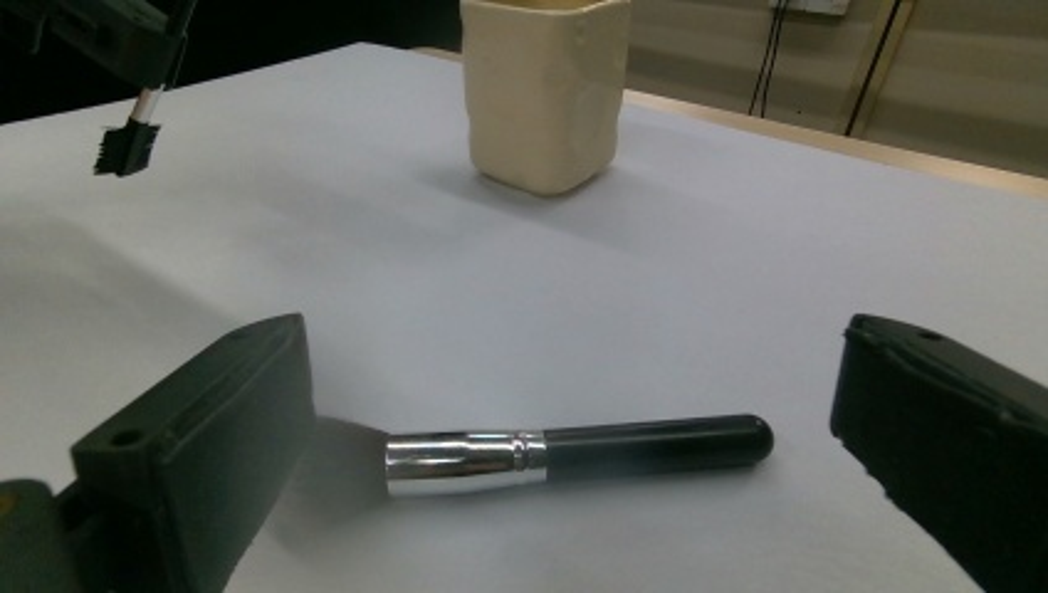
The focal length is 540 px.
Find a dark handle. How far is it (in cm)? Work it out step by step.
Pixel: (725, 441)
Edges: (550, 455), (772, 439)
Apparent size = √((772 − 550)² + (455 − 439)²) = 223 px
True size ≈ 7.5 cm
Depth = focal length × true size / apparent size = 540 × 7.5 / 223 = 18.2 cm
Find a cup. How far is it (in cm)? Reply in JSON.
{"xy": [545, 45], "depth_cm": 28.0}
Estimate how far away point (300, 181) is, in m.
0.36
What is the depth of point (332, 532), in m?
0.17
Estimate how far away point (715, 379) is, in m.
0.22
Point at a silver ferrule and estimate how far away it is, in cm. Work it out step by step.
Pixel: (446, 463)
Edges: (386, 466), (544, 457)
Apparent size = √((544 − 386)² + (466 − 457)²) = 158 px
True size ≈ 5.0 cm
Depth = focal length × true size / apparent size = 540 × 5.0 / 158 = 17.1 cm
